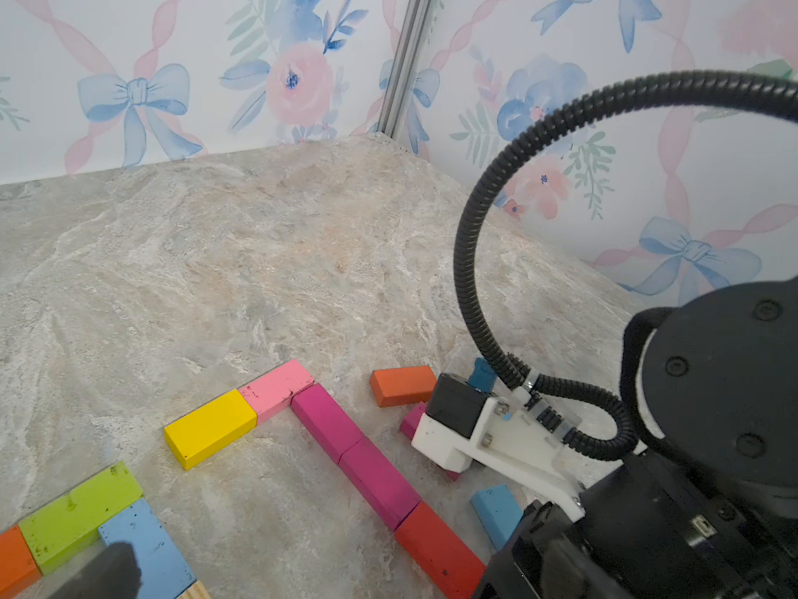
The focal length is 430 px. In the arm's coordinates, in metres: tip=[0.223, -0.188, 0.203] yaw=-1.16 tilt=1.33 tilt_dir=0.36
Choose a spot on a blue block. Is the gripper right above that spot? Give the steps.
Blue block: at (167, 575)
Spot straight below the gripper: below the image
Gap right in the image ≈ -0.063 m
Gap up in the image ≈ 0.051 m
Image right, in the arm's axes = (cos(yaw), sin(yaw)) = (cos(-1.16), sin(-1.16)) = (0.399, -0.917)
Image up, in the arm's axes = (-sin(yaw), cos(yaw)) = (0.917, 0.399)
Move = gap right * image right + gap up * image up = -0.063 * (0.399, -0.917) + 0.051 * (0.917, 0.399) = (0.022, 0.078) m
Target = tip + move = (0.223, -0.188) + (0.022, 0.078) = (0.245, -0.110) m
Length of the move = sqrt(0.022^2 + 0.078^2) = 0.081 m
Lined up (within 0.02 m)? 0.081 >= 0.02, so no
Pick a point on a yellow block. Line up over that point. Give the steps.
Yellow block: at (221, 422)
Spot straight below the gripper: below the image
Gap right in the image ≈ -0.053 m
Gap up in the image ≈ 0.147 m
Image right, in the arm's axes = (cos(yaw), sin(yaw)) = (cos(-1.16), sin(-1.16)) = (0.399, -0.917)
Image up, in the arm's axes = (-sin(yaw), cos(yaw)) = (0.917, 0.399)
Move = gap right * image right + gap up * image up = -0.053 * (0.399, -0.917) + 0.147 * (0.917, 0.399) = (0.114, 0.107) m
Target = tip + move = (0.223, -0.188) + (0.114, 0.107) = (0.337, -0.081) m
Length of the move = sqrt(0.114^2 + 0.107^2) = 0.156 m
Lined up already (within 0.02 m)? 0.156 >= 0.02, so no
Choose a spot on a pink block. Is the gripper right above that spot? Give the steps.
Pink block: at (268, 393)
Spot straight below the gripper: below the image
Gap right in the image ≈ -0.023 m
Gap up in the image ≈ 0.178 m
Image right, in the arm's axes = (cos(yaw), sin(yaw)) = (cos(-1.16), sin(-1.16)) = (0.399, -0.917)
Image up, in the arm's axes = (-sin(yaw), cos(yaw)) = (0.917, 0.399)
Move = gap right * image right + gap up * image up = -0.023 * (0.399, -0.917) + 0.178 * (0.917, 0.399) = (0.154, 0.092) m
Target = tip + move = (0.223, -0.188) + (0.154, 0.092) = (0.377, -0.096) m
Length of the move = sqrt(0.154^2 + 0.092^2) = 0.179 m
Lined up (within 0.02 m)? 0.179 >= 0.02, so no
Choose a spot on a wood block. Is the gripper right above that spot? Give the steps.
Wood block: at (61, 530)
Spot straight below the gripper: below the image
Gap right in the image ≈ -0.126 m
Gap up in the image ≈ 0.069 m
Image right, in the arm's axes = (cos(yaw), sin(yaw)) = (cos(-1.16), sin(-1.16)) = (0.399, -0.917)
Image up, in the arm's axes = (-sin(yaw), cos(yaw)) = (0.917, 0.399)
Move = gap right * image right + gap up * image up = -0.126 * (0.399, -0.917) + 0.069 * (0.917, 0.399) = (0.013, 0.143) m
Target = tip + move = (0.223, -0.188) + (0.013, 0.143) = (0.236, -0.045) m
Length of the move = sqrt(0.013^2 + 0.143^2) = 0.144 m
Lined up (within 0.02 m)? 0.144 >= 0.02, so no
